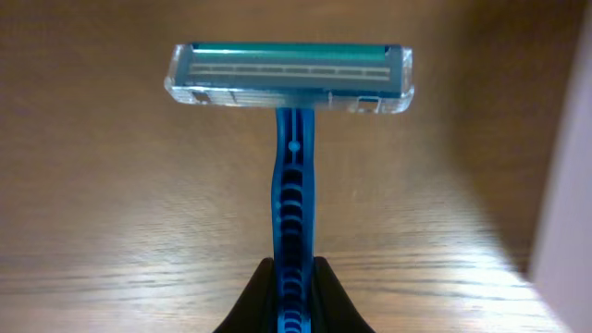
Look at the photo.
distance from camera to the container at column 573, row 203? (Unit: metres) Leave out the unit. 0.157
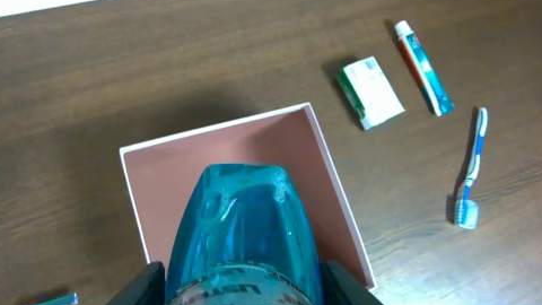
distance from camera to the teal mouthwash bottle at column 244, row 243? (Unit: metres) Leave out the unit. 0.083
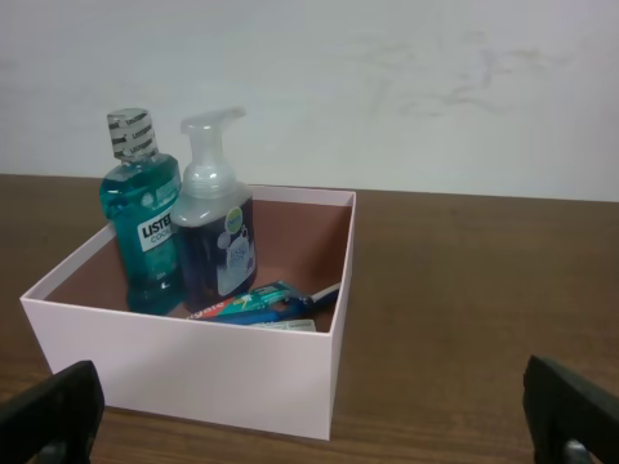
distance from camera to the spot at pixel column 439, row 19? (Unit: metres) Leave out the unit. 0.511
